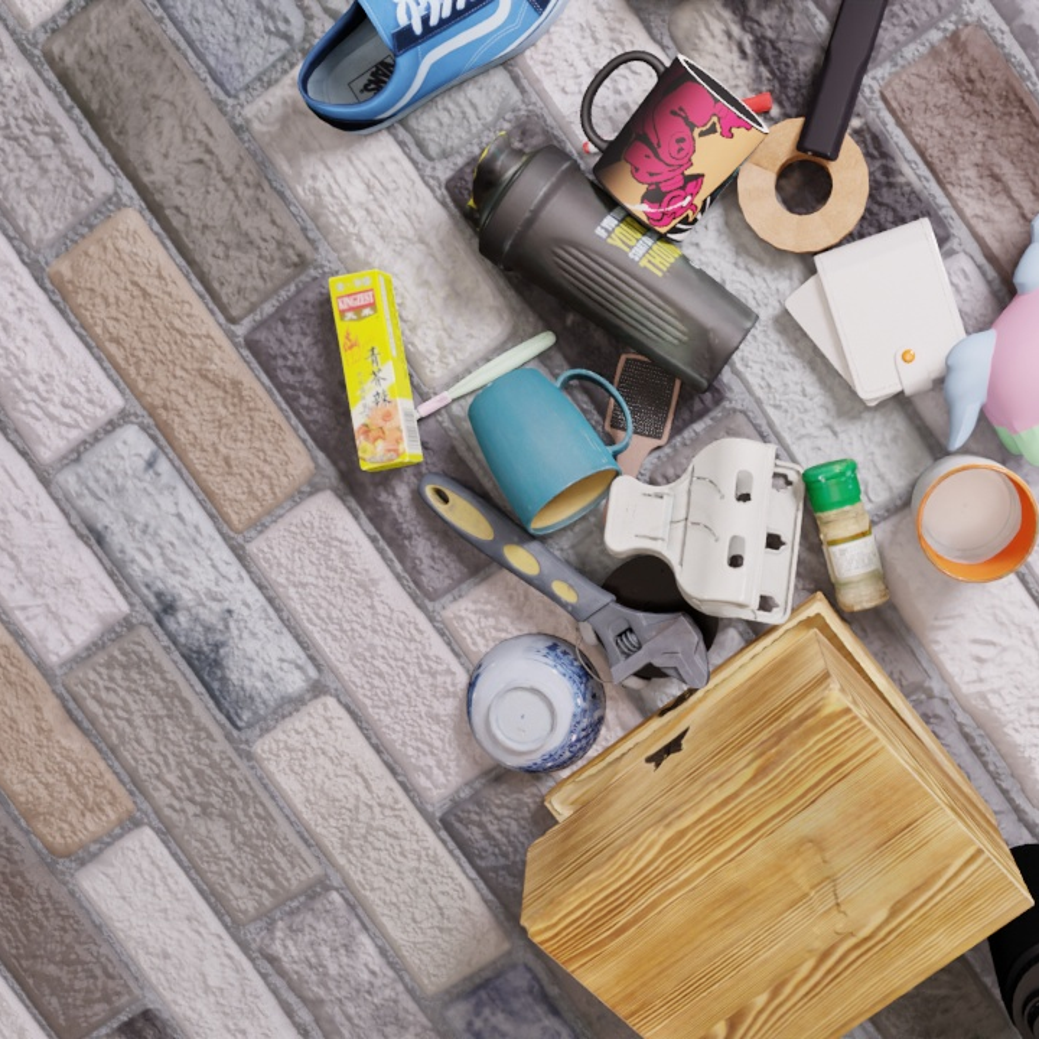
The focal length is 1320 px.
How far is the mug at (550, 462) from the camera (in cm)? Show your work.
Opposite edges: (509, 371), (587, 512)
Physical size across the line of sight ≈ 11.9 cm
Size in pixels = √((587 - 509)² + (512 - 371)²) = 161 px
Distance from the camera = focal length × physical size / size in pixels = 1320 × 11.9 / 161 = 97.6 cm
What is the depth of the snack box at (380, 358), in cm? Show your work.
Opposite edges: (359, 272), (393, 468)
Physical size across the line of sight ≈ 15.1 cm
Size in pixels = √((393 - 359)² + (468 - 272)²) = 199 px
Distance from the camera = focal length × physical size / size in pixels = 1320 × 15.1 / 199 = 100.2 cm
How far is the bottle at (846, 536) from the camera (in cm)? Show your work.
Opposite edges: (826, 462), (865, 610)
Physical size across the line of sight ≈ 11.4 cm
Size in pixels = √((865 - 826)² + (610 - 462)²) = 153 px
Distance from the camera = focal length × physical size / size in pixels = 1320 × 11.4 / 153 = 98.4 cm
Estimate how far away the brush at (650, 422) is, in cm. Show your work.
Opposite edges: (651, 360), (625, 475)
Physical size across the line of sight ≈ 8.9 cm
Size in pixels = √((651 - 625)² + (475 - 360)²) = 118 px
Distance from the camera = focal length × physical size / size in pixels = 1320 × 8.9 / 118 = 99.6 cm
